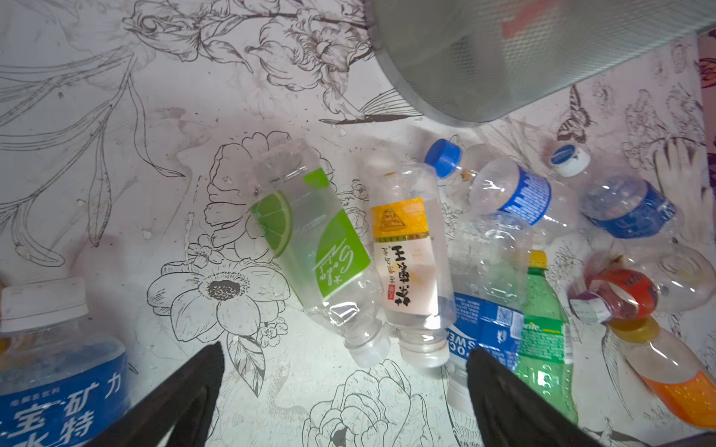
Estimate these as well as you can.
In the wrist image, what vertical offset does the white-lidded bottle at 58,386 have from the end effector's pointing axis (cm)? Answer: Down by 3.3 cm.
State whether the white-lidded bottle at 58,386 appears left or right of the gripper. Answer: Left.
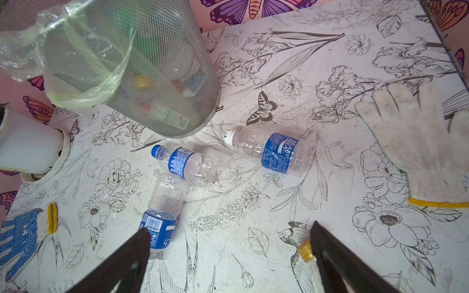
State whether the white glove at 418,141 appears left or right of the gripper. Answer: Right.
